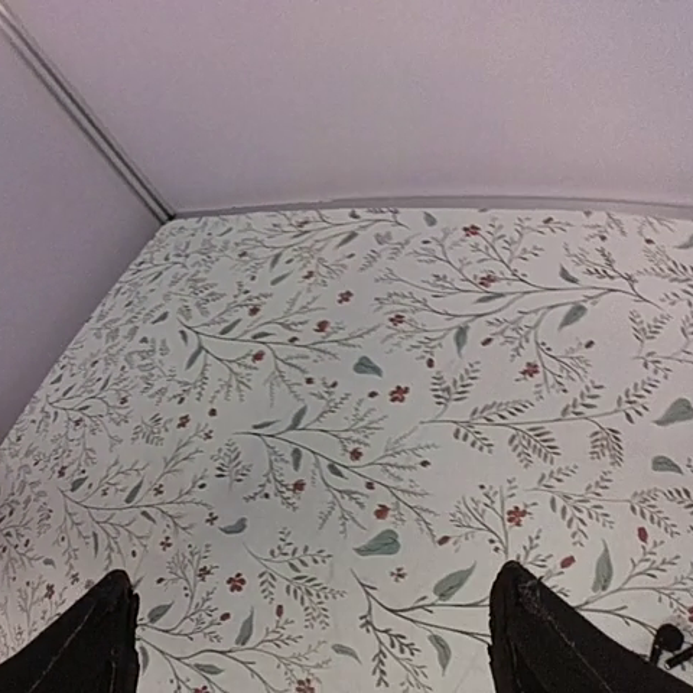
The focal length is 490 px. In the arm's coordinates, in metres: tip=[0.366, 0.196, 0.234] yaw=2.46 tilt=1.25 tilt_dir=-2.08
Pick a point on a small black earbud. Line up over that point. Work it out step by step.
Small black earbud: pixel (669, 638)
Where the gripper would land: (488, 662)
Offset right in the picture: about 0.106 m
Offset up in the picture: about -0.018 m (as if seen from straight overhead; perspective puts the point's pixel above the landing spot)
Picture right, in the arm's axes = (cos(yaw), sin(yaw)) = (cos(2.46), sin(2.46)) = (-0.777, 0.630)
Picture up, in the arm's axes = (-sin(yaw), cos(yaw)) = (-0.630, -0.777)
Move = offset right * picture right + offset up * picture up = 0.106 * (-0.777, 0.630) + (-0.018) * (-0.630, -0.777) = (-0.071, 0.081) m
Target = tip + move = (0.366, 0.196) + (-0.071, 0.081) = (0.295, 0.277) m
Distance to move = sqrt((-0.071)^2 + 0.081^2) = 0.108 m
Lined up to begin with (within 0.02 m)? 0.108 >= 0.02, so no
